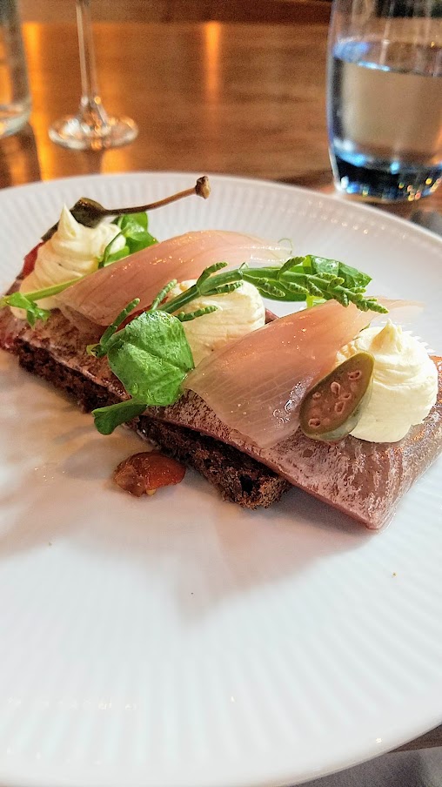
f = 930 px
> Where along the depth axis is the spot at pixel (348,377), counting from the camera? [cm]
About 22.4 centimetres
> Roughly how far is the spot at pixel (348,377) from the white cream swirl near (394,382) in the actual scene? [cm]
About 1.1 centimetres
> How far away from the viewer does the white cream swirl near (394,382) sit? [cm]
About 22.4 centimetres
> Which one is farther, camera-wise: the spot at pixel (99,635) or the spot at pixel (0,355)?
The spot at pixel (0,355)
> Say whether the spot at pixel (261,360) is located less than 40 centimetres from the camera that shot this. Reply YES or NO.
YES
